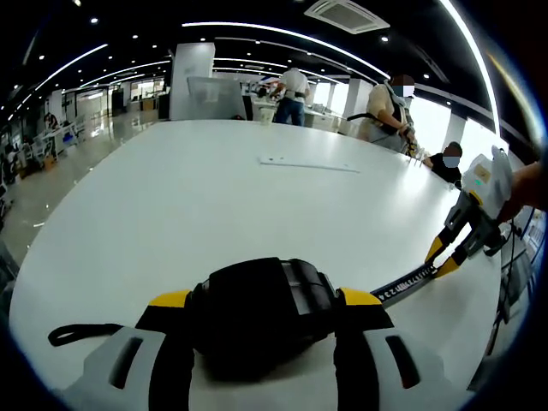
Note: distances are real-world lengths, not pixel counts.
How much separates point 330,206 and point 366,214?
0.250ft

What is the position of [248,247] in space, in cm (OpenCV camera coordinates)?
(-2.4, 4.5, 20.8)

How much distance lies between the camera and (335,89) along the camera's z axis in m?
5.28

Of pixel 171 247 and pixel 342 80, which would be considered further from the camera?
pixel 342 80

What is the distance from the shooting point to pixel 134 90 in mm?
3664

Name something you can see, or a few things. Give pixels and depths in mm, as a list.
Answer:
- black tape measure case (261, 312): 65 mm

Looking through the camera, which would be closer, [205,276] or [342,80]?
[205,276]

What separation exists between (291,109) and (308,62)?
415.6cm

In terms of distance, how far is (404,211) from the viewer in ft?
1.16

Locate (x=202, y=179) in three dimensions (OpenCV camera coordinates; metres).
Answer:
(-0.126, -0.055, 0.322)

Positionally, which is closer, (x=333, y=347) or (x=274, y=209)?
(x=333, y=347)

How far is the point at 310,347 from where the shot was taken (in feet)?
0.39

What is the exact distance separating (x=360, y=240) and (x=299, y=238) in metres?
0.10

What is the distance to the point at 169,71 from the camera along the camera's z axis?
3.54 meters

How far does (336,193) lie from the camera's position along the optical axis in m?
0.35

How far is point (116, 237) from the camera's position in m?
0.17

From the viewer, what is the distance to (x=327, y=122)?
362.9cm

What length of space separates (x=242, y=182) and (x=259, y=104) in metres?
3.18
